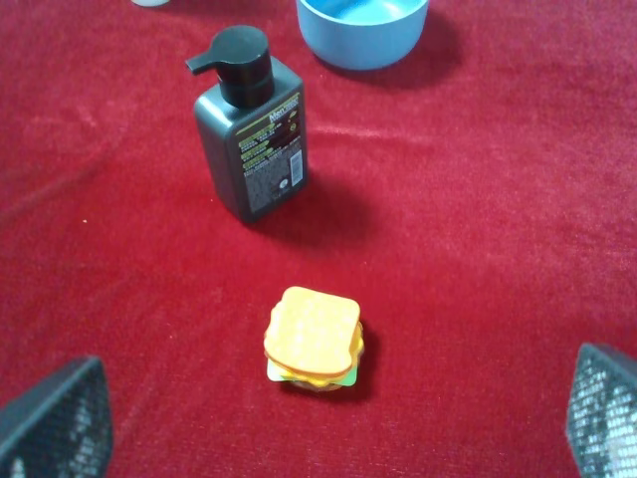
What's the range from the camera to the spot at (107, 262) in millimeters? Estimated at 400 mm.
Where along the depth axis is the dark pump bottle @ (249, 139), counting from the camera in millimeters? I'd estimate 352 mm.
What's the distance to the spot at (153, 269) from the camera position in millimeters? Roughly 397 mm from the viewpoint.
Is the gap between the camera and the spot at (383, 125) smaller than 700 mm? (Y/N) Y
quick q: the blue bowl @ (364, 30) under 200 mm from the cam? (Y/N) N
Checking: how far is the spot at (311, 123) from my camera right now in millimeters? The spot at (311, 123) sits about 468 mm away.
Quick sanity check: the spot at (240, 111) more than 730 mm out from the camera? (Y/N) N
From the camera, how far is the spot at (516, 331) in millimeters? Its depth is about 371 mm.
